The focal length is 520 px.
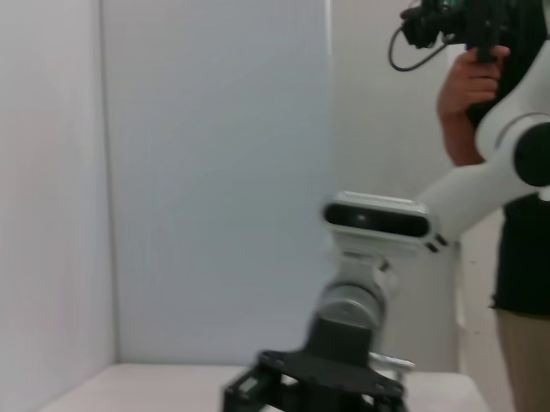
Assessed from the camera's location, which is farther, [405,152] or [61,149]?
[405,152]

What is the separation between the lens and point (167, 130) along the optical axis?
34.34 inches

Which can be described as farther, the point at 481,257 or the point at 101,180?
the point at 481,257

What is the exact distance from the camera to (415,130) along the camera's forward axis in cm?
141.1

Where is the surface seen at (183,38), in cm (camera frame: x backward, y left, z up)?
(-84.7, 13.8, 27.4)

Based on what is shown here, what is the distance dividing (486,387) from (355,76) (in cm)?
97.9

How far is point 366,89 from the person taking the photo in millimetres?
1420

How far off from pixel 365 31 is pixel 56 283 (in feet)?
3.39

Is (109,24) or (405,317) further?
(405,317)

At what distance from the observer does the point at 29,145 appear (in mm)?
711

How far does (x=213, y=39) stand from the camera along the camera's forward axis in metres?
0.84

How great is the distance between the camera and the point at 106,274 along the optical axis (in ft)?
2.93

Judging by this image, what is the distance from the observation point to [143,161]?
2.904 feet

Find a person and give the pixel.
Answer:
(516,215)

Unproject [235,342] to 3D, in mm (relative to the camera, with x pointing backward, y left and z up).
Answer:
(-896, 58, -229)

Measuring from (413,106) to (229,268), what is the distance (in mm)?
788

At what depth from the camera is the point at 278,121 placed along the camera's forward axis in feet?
2.79

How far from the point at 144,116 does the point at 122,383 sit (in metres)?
0.44
